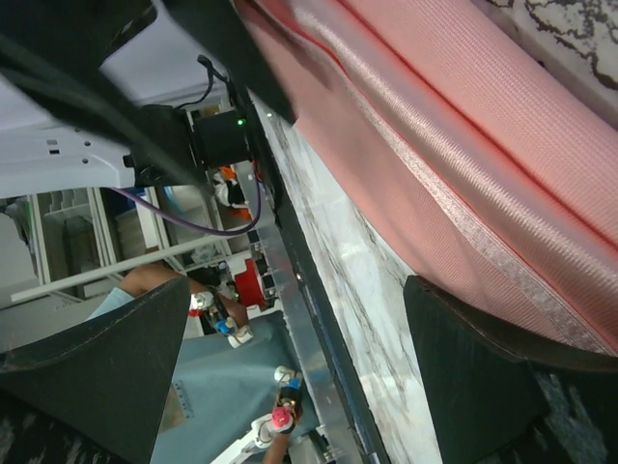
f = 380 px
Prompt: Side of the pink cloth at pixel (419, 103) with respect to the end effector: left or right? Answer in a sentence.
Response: With respect to the fingers, the pink cloth at pixel (419, 103) is located on the right.

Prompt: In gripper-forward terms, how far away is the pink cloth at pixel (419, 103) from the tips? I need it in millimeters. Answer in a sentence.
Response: The gripper's remaining advance to be level with the pink cloth at pixel (419, 103) is 8 mm.

